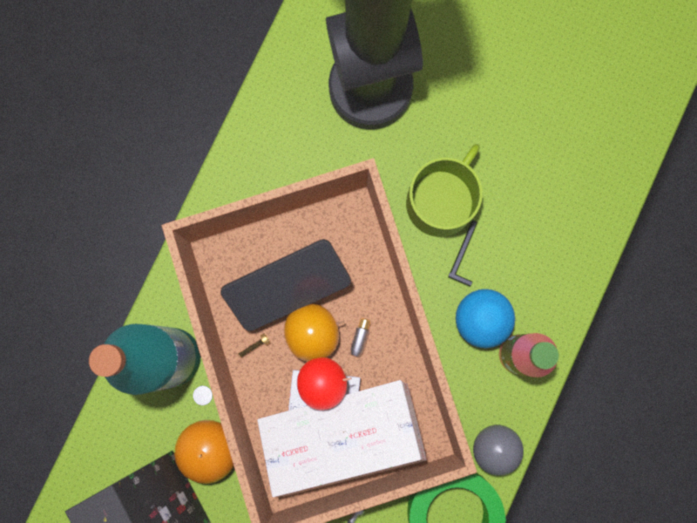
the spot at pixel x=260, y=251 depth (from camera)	112.0 cm.
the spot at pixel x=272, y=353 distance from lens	110.6 cm.
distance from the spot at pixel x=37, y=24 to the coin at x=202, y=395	112.4 cm.
